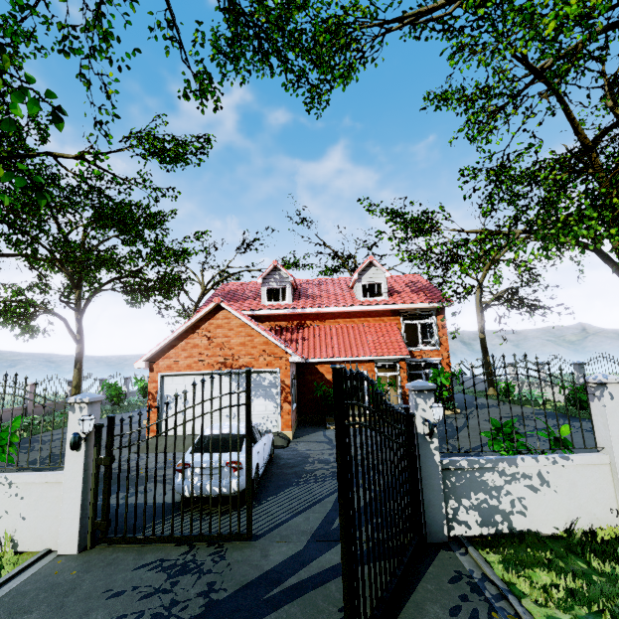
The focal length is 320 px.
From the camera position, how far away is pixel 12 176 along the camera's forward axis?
2.54 m

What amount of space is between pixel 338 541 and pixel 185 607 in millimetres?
2487

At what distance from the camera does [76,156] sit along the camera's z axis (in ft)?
48.1

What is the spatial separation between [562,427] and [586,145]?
13273mm

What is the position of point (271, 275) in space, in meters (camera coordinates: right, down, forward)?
(-2.42, -2.11, 20.28)

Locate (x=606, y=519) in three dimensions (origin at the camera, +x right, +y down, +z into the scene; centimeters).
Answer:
(504, 357, 537)

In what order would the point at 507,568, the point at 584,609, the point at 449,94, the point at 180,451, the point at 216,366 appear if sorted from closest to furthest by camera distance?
1. the point at 584,609
2. the point at 507,568
3. the point at 180,451
4. the point at 216,366
5. the point at 449,94

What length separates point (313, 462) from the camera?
32.1 feet

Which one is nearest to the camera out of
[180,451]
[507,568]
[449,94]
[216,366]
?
[507,568]

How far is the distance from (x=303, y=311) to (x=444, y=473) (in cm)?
1417

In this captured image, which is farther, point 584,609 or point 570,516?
point 570,516

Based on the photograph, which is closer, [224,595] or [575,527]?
[224,595]

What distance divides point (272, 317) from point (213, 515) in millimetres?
13832

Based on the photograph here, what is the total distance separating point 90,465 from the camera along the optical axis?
18.8ft

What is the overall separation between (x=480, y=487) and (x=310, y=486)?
400 centimetres

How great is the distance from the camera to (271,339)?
13.3 m

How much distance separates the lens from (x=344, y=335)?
18724mm

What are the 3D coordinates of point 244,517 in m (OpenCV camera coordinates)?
(-1.31, 4.21, 6.38)

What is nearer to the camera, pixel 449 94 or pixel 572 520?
pixel 572 520

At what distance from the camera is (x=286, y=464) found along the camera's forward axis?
970 centimetres

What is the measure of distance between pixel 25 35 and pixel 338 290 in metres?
17.7

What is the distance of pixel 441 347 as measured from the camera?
19198mm

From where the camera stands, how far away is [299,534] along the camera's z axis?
5655 millimetres
